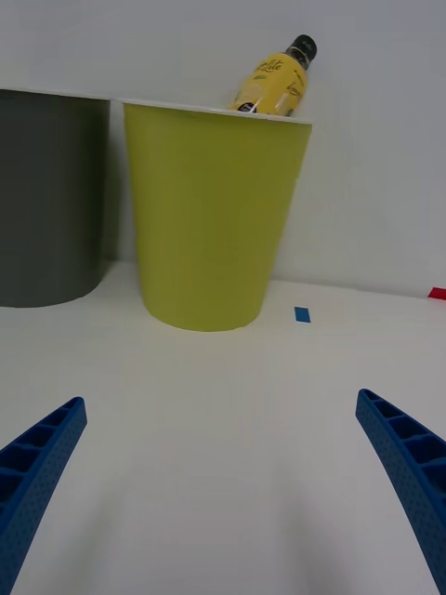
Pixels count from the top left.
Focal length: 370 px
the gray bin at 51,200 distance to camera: 14.8in
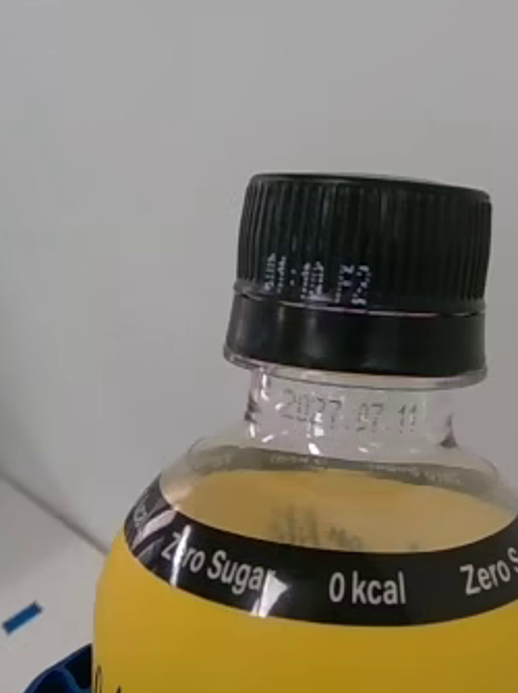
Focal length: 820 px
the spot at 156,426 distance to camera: 23.2in
